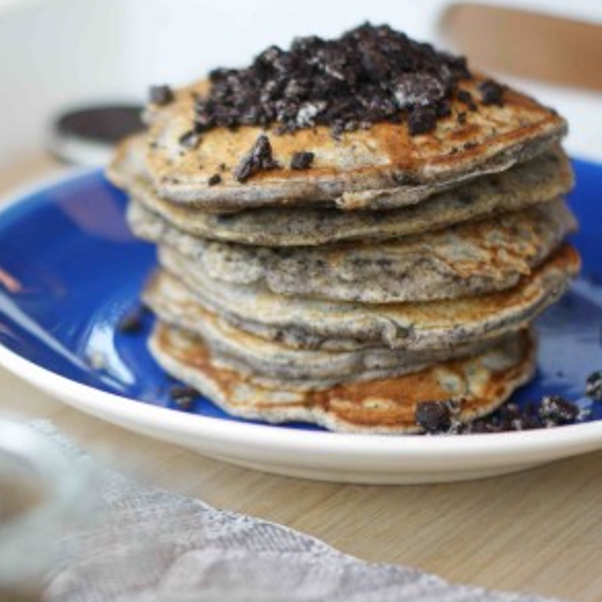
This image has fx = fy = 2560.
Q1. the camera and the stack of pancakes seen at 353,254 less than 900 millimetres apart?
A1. Yes

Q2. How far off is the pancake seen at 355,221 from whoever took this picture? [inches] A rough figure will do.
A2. 25 inches.

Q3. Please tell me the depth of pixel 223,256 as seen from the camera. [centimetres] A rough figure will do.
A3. Roughly 65 centimetres from the viewpoint.

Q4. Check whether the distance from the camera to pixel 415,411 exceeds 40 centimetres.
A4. Yes

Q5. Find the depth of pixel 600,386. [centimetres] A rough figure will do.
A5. Close to 66 centimetres.

